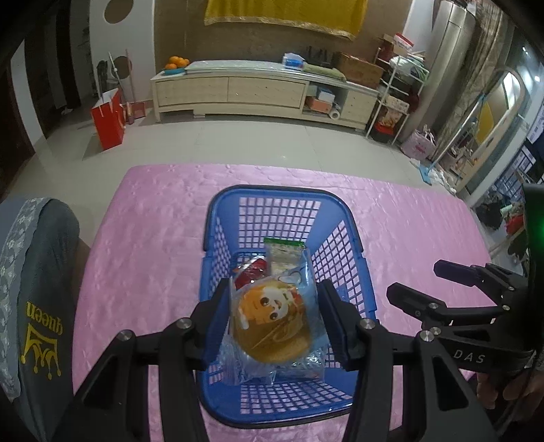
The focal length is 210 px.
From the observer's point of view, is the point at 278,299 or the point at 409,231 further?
the point at 409,231

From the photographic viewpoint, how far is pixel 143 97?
4.677 ft

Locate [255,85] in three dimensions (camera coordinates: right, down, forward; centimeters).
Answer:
(-11.5, -95.2, 125.9)

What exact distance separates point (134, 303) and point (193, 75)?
57.39 inches

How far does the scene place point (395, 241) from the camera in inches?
16.27

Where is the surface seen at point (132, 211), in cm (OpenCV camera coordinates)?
(-28.9, -2.3, 36.7)

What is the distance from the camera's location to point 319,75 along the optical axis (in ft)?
4.028

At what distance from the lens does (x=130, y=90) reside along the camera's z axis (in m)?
1.290

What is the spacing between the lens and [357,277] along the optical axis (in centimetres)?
22.4

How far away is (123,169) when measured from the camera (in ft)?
3.373

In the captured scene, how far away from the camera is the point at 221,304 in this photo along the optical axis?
9.7 centimetres

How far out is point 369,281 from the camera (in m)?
0.211

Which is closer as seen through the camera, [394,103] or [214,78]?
[214,78]

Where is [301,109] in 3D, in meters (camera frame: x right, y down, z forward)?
(0.226, -0.858, 1.446)

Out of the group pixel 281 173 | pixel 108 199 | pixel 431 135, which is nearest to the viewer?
pixel 281 173

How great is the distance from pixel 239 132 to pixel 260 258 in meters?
1.238

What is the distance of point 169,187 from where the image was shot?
417 mm

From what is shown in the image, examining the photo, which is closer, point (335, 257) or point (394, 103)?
point (335, 257)

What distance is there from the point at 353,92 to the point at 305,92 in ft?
1.241

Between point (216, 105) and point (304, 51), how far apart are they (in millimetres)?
864

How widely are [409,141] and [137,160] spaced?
7.013ft

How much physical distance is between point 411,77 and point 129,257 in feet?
6.567

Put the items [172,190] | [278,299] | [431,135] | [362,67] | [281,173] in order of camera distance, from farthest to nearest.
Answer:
[431,135] → [362,67] → [281,173] → [172,190] → [278,299]
